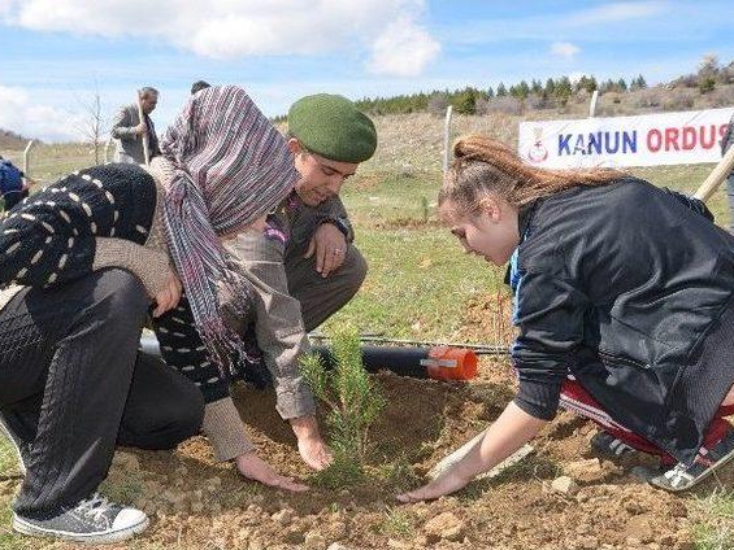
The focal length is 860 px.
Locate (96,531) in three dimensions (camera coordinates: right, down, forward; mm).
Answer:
(-748, 711, 2381)

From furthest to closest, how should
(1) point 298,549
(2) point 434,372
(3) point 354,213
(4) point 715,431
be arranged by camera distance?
(3) point 354,213 > (2) point 434,372 > (4) point 715,431 > (1) point 298,549

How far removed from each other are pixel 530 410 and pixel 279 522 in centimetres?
80

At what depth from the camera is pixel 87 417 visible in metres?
2.38

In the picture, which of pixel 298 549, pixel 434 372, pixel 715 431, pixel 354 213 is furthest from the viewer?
pixel 354 213

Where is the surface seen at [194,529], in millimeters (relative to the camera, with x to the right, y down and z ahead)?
(-495, 731, 2467)

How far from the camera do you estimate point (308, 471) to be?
3.26 metres

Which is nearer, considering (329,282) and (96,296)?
(96,296)

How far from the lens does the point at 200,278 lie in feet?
8.45

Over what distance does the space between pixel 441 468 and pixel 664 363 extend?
3.06ft

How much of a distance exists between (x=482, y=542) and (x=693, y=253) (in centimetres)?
104

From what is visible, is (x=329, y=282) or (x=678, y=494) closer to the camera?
(x=678, y=494)

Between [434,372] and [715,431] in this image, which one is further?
[434,372]

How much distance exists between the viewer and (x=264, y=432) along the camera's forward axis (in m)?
3.58

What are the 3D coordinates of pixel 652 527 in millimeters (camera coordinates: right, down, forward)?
(833, 736, 2527)

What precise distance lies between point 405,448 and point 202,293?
128 cm

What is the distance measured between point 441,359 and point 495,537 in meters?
1.34

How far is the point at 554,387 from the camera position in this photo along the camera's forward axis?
101 inches

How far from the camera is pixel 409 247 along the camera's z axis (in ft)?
32.0

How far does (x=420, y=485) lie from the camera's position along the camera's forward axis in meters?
3.04

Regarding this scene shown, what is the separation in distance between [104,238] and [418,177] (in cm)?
2141

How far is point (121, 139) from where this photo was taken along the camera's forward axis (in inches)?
404

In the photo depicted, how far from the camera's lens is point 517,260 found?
2555 mm
